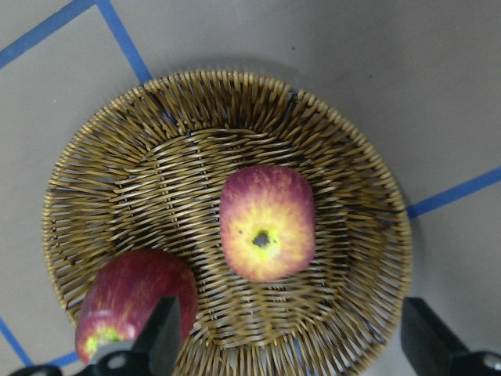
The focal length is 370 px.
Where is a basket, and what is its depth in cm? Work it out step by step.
Position in the image: (136, 182)
Opposite edges: (42, 224), (408, 222)
Size in pixels = √((408 - 42)² + (224 - 222)²) = 366 px
Physical size ≈ 25.0 cm
Distance from the camera = focal length × physical size / size in pixels = 370 × 25.0 / 366 = 25.3 cm
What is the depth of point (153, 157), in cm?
26.6
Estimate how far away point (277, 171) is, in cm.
21.4
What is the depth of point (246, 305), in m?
0.296
